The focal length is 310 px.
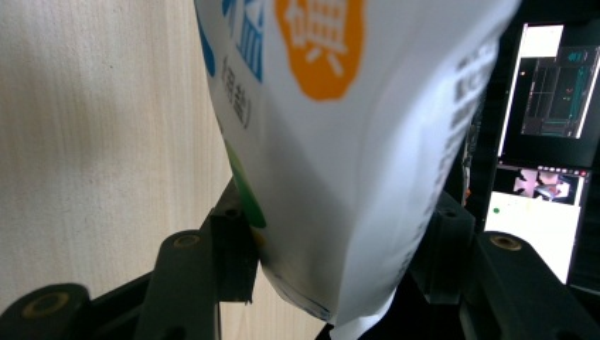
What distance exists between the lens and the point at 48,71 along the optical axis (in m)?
0.125

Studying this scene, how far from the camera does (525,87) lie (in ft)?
4.136

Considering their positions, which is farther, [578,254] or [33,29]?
[578,254]

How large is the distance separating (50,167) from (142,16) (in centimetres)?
8.4

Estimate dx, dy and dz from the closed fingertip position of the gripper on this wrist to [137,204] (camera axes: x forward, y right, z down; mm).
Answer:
(54, -97, 13)

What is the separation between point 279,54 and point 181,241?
0.047 m

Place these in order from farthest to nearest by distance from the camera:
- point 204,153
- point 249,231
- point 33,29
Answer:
1. point 204,153
2. point 33,29
3. point 249,231

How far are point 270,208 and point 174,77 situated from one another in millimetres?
142

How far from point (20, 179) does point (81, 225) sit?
0.032m

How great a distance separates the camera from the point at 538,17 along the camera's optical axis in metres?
1.178

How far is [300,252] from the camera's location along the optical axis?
0.067 metres

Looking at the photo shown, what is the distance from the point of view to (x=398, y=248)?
0.062m

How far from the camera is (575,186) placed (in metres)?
1.263

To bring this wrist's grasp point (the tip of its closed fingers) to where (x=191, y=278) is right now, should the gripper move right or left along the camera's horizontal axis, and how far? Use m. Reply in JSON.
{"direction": "left", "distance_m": 0.029}

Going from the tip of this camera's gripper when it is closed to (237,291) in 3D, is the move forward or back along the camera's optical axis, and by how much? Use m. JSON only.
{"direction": "back", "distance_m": 0.034}

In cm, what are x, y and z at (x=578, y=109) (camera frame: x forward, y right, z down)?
(119.1, 108.6, -23.3)

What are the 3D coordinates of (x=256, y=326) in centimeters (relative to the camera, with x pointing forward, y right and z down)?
(28.8, -4.0, 14.7)

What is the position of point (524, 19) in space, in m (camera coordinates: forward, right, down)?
(1.204, 0.887, -0.593)

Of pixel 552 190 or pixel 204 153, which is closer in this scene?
pixel 204 153

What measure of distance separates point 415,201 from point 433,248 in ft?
0.096

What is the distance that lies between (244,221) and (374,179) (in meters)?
0.040

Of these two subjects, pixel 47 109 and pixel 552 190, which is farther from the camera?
pixel 552 190

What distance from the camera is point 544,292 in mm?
54

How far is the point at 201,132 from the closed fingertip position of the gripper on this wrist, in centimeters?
11.5

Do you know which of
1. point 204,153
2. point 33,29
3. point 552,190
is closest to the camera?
point 33,29

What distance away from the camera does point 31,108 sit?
0.399 ft

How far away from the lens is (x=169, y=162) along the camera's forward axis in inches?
7.07
